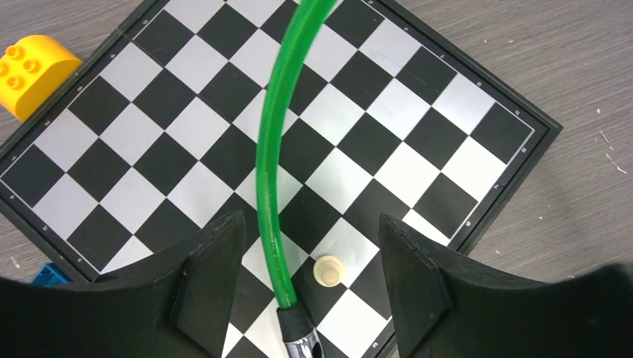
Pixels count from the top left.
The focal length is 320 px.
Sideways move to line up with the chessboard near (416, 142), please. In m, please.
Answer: Right by 0.077 m
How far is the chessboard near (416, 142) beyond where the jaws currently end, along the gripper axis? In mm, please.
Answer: 93 mm
